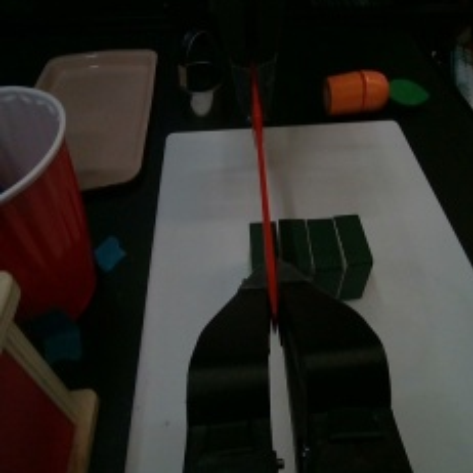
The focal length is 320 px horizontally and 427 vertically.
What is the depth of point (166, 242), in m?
0.266
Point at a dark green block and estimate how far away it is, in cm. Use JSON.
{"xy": [355, 248], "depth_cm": 21.8}
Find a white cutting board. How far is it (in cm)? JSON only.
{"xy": [457, 377], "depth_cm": 20.7}
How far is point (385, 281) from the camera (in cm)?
24.9
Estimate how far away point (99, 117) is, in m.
0.365
